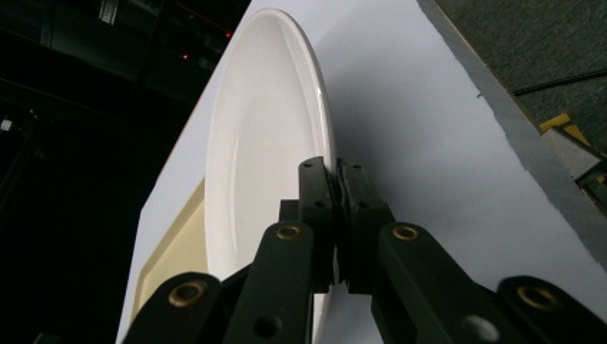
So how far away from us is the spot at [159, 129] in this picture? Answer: 152.0 centimeters
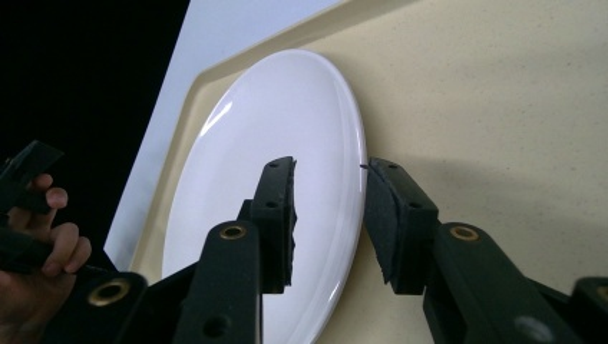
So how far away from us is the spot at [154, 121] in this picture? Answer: 48.1 centimeters
